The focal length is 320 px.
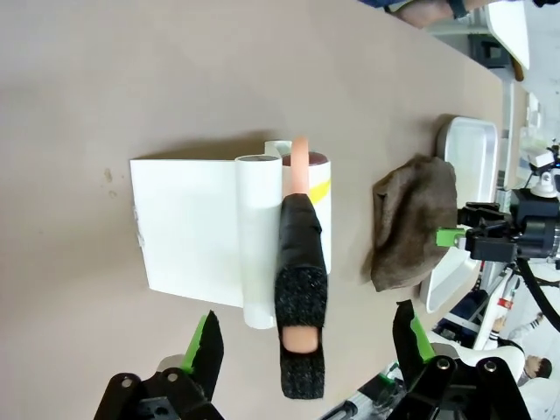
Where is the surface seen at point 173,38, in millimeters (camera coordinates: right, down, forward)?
(-78, -130, 200)

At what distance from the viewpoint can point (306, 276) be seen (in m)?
0.10

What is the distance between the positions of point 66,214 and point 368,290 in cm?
38.0

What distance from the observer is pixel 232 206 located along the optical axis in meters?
0.19

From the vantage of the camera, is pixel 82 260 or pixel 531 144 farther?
pixel 531 144

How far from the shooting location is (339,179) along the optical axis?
1.116 ft

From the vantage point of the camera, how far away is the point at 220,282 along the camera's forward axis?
21.1 centimetres

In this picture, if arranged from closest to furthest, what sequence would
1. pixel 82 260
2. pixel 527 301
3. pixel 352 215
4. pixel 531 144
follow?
pixel 82 260 < pixel 352 215 < pixel 531 144 < pixel 527 301

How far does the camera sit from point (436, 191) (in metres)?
0.40

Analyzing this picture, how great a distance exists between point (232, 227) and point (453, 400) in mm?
153

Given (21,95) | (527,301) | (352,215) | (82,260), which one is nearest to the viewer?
(21,95)

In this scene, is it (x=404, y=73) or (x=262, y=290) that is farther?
(x=404, y=73)

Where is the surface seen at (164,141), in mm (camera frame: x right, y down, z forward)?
(-84, -54, 219)

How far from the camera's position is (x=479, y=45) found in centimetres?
239.0

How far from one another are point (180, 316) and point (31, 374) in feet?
0.49

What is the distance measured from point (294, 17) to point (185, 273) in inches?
9.50

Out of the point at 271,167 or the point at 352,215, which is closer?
the point at 271,167

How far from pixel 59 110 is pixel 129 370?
22.2 cm

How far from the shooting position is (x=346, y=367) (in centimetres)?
45.6

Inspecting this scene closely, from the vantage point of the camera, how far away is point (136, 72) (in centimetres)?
19.2

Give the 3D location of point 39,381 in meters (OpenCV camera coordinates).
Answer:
(-0.205, 0.142, 0.188)

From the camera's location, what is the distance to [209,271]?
0.692 ft

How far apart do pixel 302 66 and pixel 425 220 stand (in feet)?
0.87
